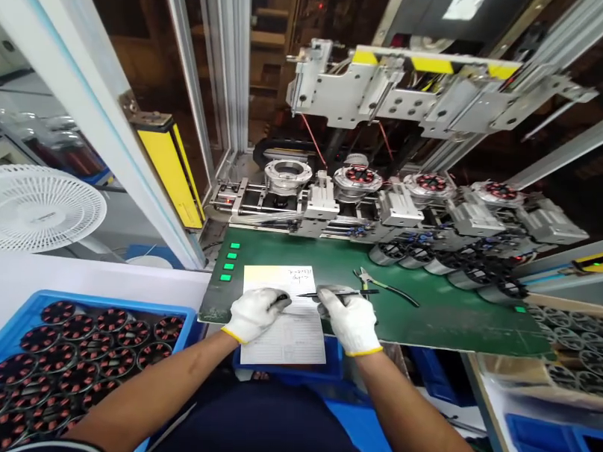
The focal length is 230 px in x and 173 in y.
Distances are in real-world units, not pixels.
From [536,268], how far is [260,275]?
0.79 m

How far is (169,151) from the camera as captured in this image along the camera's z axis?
262mm

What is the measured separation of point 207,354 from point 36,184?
545 millimetres

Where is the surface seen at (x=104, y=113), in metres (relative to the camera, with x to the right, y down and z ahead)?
(-0.193, -0.147, 0.208)

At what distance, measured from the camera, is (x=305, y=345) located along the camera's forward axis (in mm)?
435

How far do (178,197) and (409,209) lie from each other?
0.41 meters

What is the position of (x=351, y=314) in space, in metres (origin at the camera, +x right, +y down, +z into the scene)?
(0.072, 0.179, 0.361)

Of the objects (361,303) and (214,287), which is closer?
(361,303)

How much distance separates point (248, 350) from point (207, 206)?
464 mm

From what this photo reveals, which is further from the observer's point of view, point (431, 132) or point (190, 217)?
point (431, 132)

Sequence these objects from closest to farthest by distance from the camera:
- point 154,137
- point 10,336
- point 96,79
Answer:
point 96,79, point 154,137, point 10,336

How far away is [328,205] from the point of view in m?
0.46

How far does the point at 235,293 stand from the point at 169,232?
0.22 m

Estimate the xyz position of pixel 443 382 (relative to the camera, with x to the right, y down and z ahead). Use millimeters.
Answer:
(498, 744, 888)

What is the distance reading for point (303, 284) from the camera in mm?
522

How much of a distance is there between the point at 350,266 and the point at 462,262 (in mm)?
245

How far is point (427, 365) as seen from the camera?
967mm

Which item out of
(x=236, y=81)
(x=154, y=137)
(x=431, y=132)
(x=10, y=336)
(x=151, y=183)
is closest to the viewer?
(x=154, y=137)

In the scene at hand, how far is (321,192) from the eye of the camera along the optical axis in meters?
0.48

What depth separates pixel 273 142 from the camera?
0.96 m

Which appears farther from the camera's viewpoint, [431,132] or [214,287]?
[431,132]

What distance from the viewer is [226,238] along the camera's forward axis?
56.4cm

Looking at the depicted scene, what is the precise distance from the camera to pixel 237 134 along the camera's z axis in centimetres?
99.8
